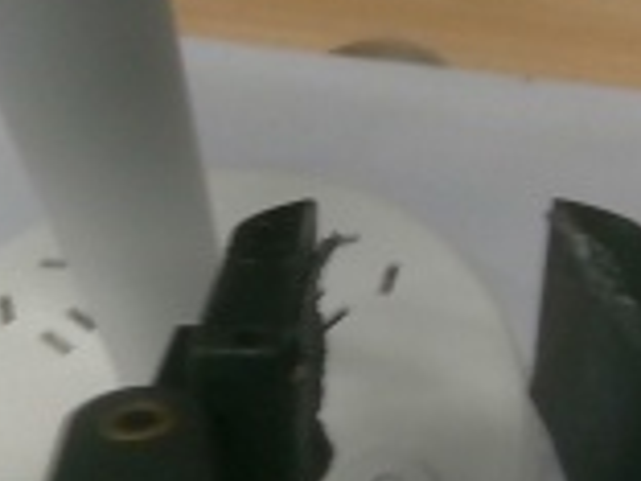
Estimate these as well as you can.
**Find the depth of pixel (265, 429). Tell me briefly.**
76 mm or so.

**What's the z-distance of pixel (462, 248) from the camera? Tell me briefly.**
Close to 216 mm.

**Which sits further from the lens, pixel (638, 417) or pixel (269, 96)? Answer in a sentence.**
It's pixel (269, 96).

